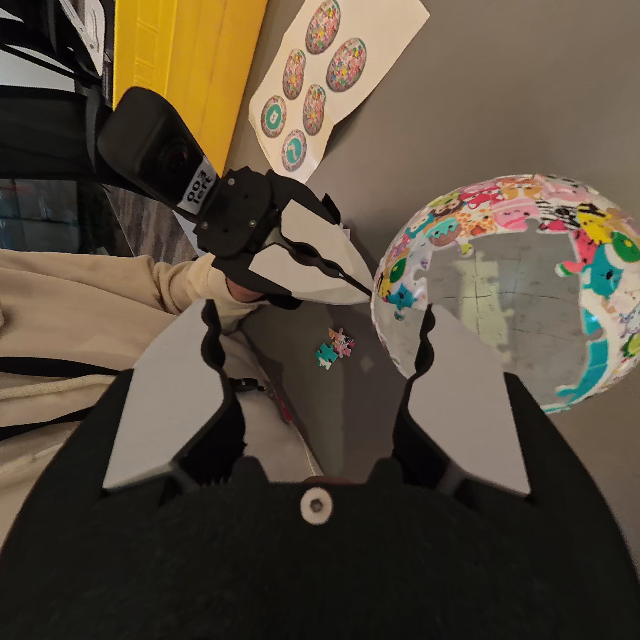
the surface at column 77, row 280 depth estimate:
364 mm.
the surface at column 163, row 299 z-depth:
420 mm.
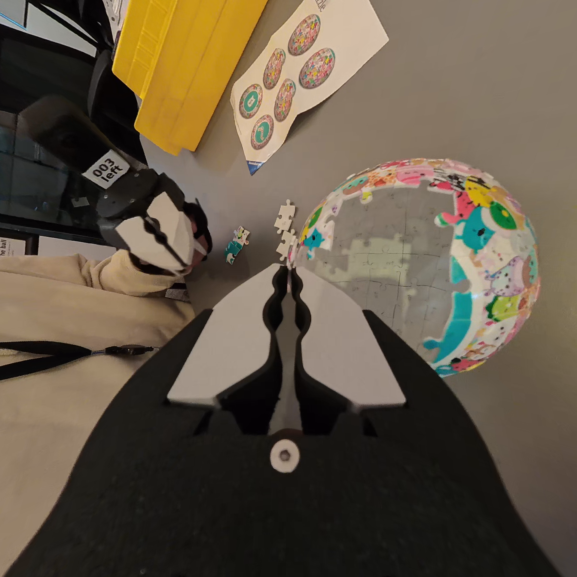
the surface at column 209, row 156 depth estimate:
422 mm.
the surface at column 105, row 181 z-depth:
263 mm.
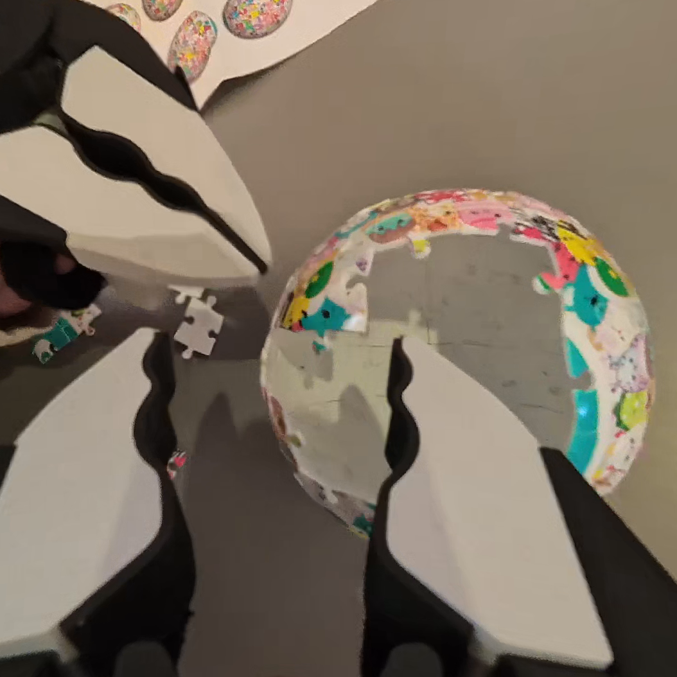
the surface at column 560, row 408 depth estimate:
138 mm.
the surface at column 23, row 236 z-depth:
144 mm.
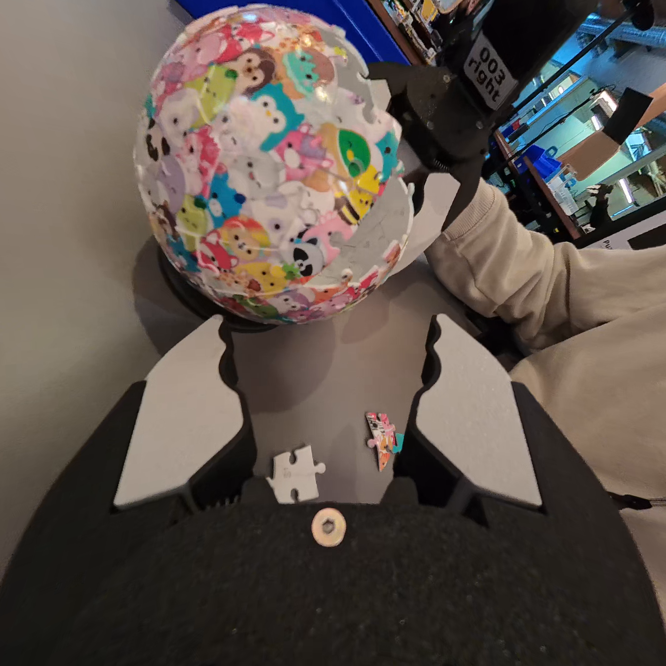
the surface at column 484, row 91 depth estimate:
196 mm.
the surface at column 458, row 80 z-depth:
205 mm.
